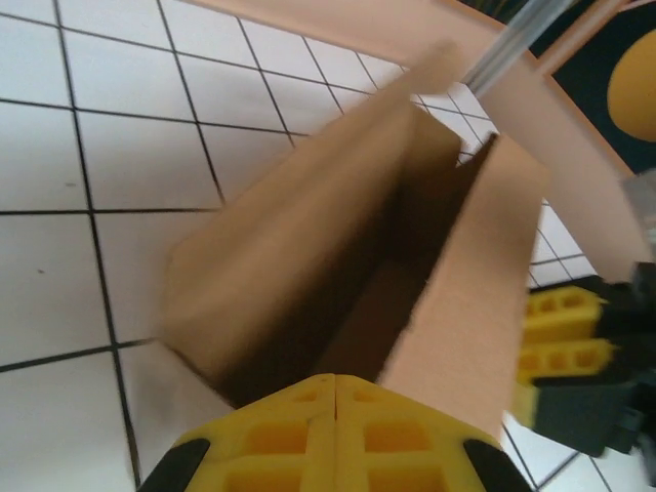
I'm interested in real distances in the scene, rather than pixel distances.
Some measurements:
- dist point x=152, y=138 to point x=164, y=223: 8.7 centimeters
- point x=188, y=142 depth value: 36.0 centimeters
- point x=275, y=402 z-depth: 7.7 centimeters
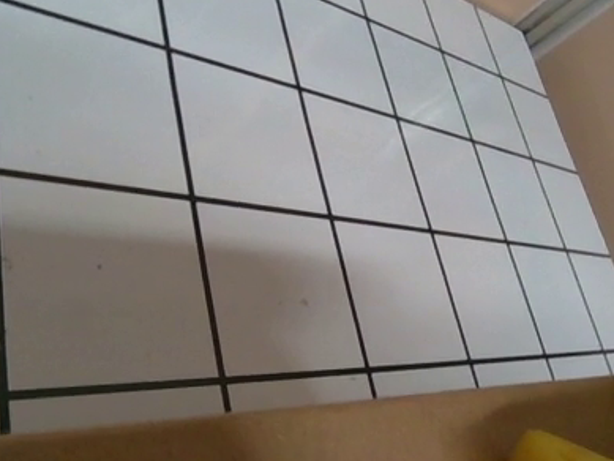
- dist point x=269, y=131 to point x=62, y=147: 13.7 centimeters
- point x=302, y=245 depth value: 37.5 centimeters
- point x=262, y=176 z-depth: 38.0 centimeters
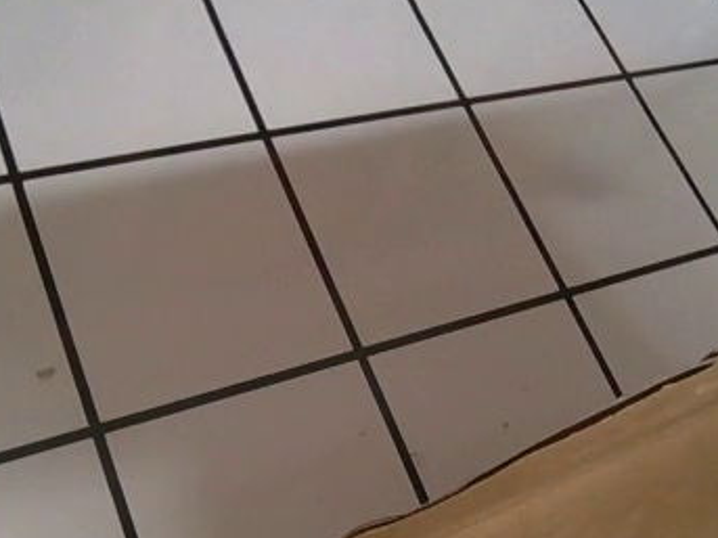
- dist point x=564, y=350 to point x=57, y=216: 20.3 centimeters
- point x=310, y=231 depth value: 32.7 centimeters
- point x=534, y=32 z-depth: 42.6 centimeters
